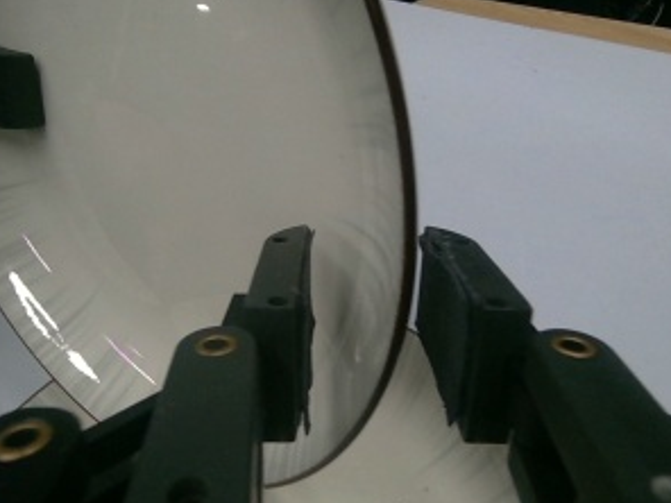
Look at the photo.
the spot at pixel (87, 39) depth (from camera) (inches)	5.7
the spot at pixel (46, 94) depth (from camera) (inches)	6.1
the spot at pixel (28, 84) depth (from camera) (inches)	5.9
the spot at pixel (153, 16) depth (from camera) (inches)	5.3
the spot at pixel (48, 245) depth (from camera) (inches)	6.8
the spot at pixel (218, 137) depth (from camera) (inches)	5.5
